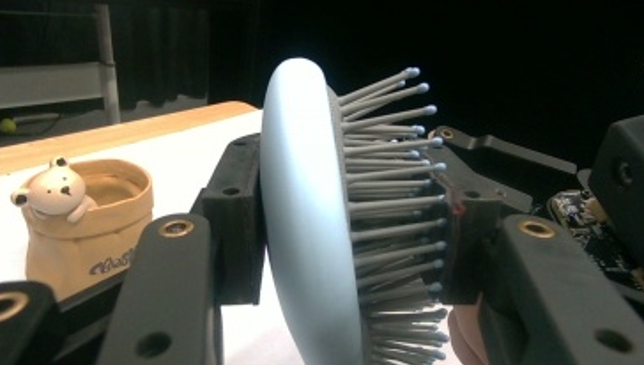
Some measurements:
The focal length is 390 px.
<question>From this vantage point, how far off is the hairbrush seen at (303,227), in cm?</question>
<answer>approximately 8cm</answer>
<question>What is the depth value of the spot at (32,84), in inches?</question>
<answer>approximately 58in</answer>
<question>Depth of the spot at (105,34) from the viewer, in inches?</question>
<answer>approximately 61in</answer>
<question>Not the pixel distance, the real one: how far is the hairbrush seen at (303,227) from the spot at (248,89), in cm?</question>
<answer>approximately 157cm</answer>
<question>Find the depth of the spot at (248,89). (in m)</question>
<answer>approximately 1.57m</answer>
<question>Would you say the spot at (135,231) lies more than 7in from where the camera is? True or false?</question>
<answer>true</answer>
